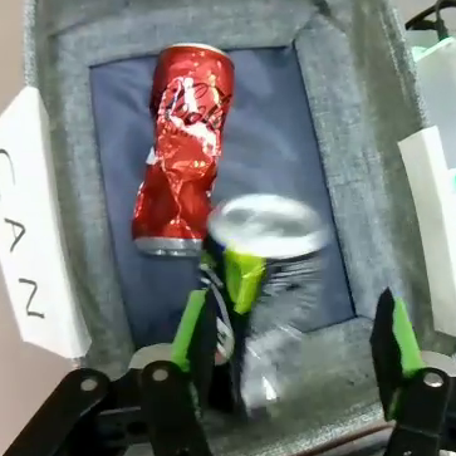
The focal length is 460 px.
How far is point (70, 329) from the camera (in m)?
0.185
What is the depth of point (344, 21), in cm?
31.5
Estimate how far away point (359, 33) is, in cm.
30.5
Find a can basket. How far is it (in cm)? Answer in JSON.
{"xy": [362, 124], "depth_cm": 32.2}
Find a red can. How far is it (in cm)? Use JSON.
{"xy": [184, 151], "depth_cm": 26.4}
